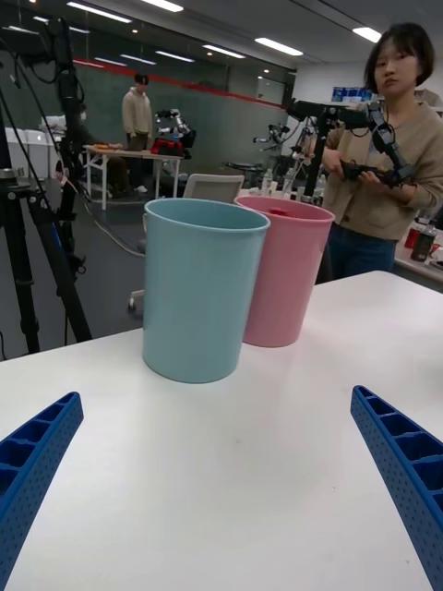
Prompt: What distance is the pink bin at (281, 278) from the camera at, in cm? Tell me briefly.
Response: Depth: 53 cm.

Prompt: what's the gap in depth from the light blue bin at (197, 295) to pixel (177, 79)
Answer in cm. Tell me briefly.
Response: About 483 cm.

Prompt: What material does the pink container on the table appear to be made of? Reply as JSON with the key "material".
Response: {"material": "plastic"}

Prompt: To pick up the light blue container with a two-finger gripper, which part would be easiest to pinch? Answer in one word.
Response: Rim

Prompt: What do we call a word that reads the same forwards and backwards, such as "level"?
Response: A palindrome

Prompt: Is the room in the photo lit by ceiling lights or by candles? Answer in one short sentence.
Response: It is lit by ceiling lights.

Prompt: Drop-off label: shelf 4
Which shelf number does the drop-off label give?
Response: Shelf 4

